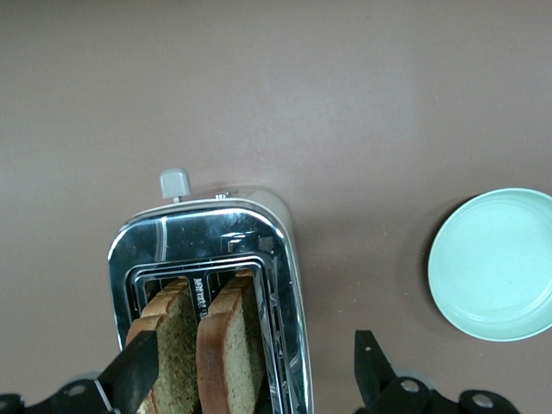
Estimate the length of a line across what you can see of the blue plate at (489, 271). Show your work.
Physical size ≈ 19.4 cm
Opposite edges: (489, 192), (489, 340)
Size in the image = 340 - 192 = 148 px
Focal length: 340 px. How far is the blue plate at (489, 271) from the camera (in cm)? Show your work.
Depth = focal length × physical size / size in the image = 340 × 19.4 / 148 = 44.6 cm
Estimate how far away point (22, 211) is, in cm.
44.6
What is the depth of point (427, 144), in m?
0.425
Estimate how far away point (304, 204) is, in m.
0.437
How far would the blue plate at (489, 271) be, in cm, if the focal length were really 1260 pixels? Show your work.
Depth = focal length × physical size / size in the image = 1260 × 19.4 / 148 = 165.2 cm
